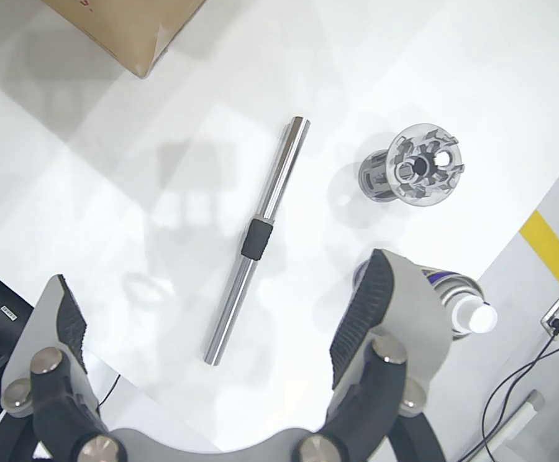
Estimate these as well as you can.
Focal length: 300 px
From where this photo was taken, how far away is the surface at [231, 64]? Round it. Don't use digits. Twenty-six centimetres.
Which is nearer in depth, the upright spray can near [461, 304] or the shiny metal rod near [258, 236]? The upright spray can.
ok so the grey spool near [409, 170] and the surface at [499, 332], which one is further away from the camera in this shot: The surface at [499, 332].
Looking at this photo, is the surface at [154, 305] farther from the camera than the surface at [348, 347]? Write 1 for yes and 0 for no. 1
